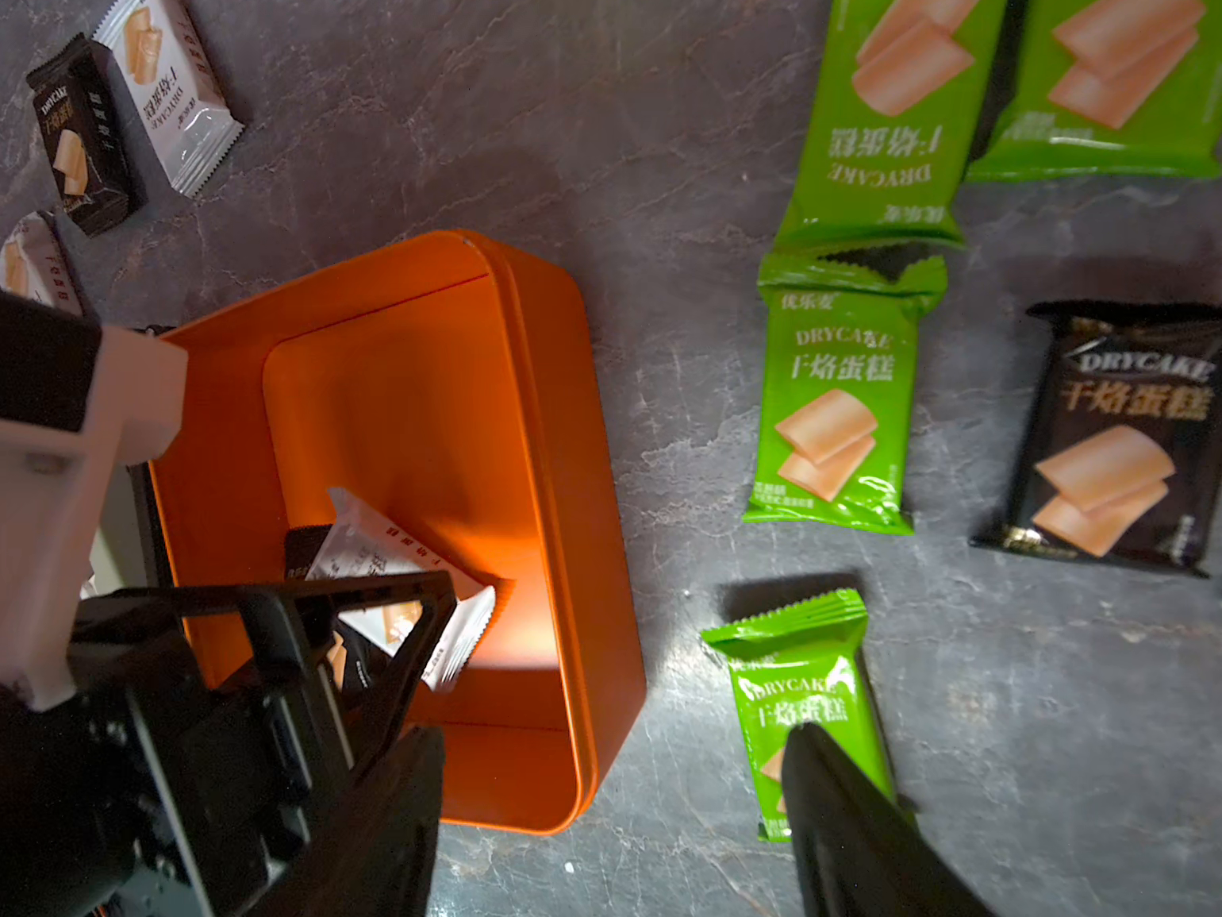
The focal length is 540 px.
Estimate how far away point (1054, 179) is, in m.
0.152
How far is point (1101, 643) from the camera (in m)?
0.161
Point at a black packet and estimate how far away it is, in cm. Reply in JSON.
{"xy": [1147, 375], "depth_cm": 13.6}
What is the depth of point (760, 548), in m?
0.196
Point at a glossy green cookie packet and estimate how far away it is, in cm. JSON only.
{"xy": [909, 47], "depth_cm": 14.8}
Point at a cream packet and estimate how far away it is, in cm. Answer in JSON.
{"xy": [147, 31], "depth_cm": 26.2}
